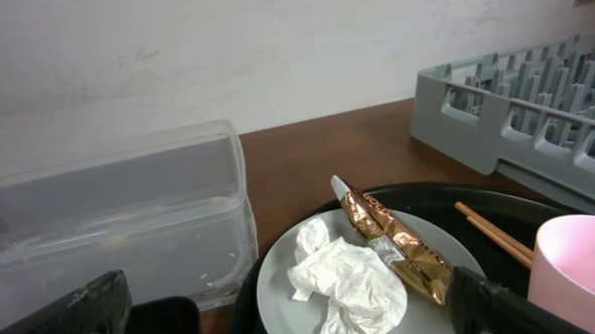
- What's the camera depth reading for the surface at (90,307)? I need it in mm. Tell me briefly.
- Depth: 76 mm.
- Find the depth of the surface at (34,23). I need it in mm. Tell me briefly.
- Close to 463 mm.
- Please tell me the depth of the surface at (52,28) as seen from the camera. I need it in mm. Tell me briefly.
- Somewhere near 471 mm.
- Order the surface at (263,275) and the surface at (490,202) by distance to the camera: which is closest? Answer in a sentence.
- The surface at (263,275) is closer to the camera.
- Could you estimate how far the surface at (83,60) is from the camera? I need it in mm. Answer in a sentence.
- The camera is 499 mm from the surface at (83,60).
- How far into the scene is the surface at (187,332), counting from the camera? I need it in mm. Tell me briefly.
- Close to 252 mm.
